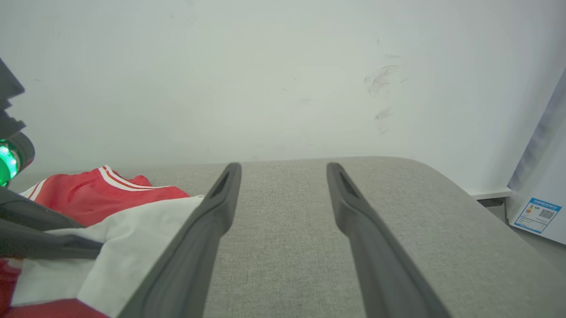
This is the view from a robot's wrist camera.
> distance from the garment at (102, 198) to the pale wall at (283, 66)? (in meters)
0.430 m
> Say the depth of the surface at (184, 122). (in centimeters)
56.3 cm
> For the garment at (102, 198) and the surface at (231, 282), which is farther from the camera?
the garment at (102, 198)
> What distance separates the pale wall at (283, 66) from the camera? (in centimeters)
51.1 cm
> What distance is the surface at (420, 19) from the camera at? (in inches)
18.8 in
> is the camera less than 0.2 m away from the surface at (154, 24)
no
